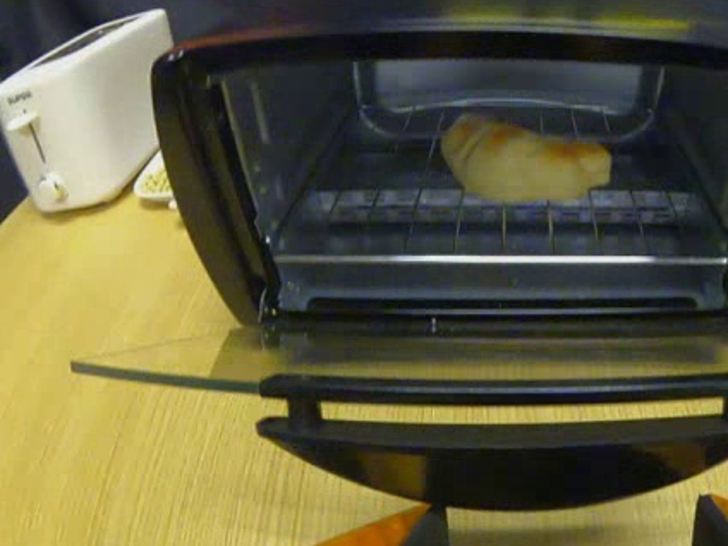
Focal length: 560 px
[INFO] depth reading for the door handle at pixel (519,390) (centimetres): 13.0
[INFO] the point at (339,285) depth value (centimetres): 29.2
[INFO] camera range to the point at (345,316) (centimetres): 28.6
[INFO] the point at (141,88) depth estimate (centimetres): 49.9
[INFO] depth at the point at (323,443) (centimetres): 12.9
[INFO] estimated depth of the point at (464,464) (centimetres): 11.6
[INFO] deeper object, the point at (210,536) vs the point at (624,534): point at (210,536)
